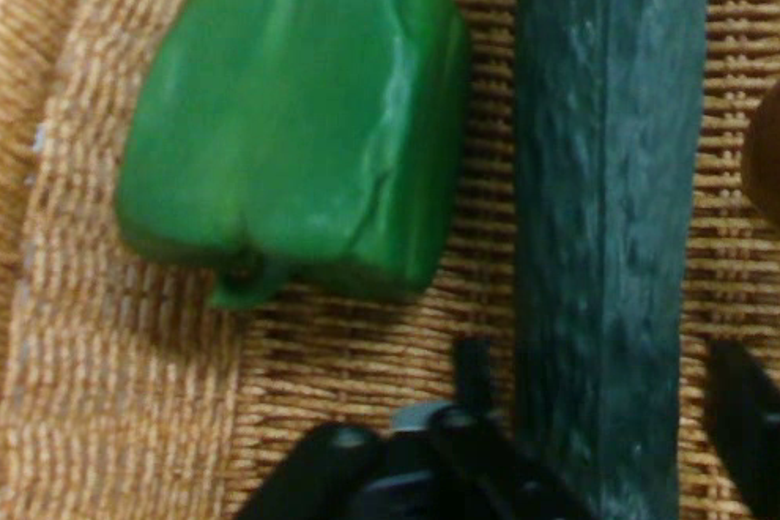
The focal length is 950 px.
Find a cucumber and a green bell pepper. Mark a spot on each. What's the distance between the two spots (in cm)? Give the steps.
Cucumber: pixel (612, 152), depth ≈ 18.1 cm
Green bell pepper: pixel (300, 126), depth ≈ 20.5 cm
Difference in the image plane ≈ 6.3 cm
Depth difference = 20.5 - 18.1 = 2.4 cm
Straight-line distance = √(difference in the image plane² + depth difference²) = √(6.3² + 2.4²) = 6.7 cm
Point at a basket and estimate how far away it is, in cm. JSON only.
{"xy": [63, 468], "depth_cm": 23.5}
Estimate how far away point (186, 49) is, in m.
0.217
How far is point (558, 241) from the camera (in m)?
0.185
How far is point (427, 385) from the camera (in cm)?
24.1
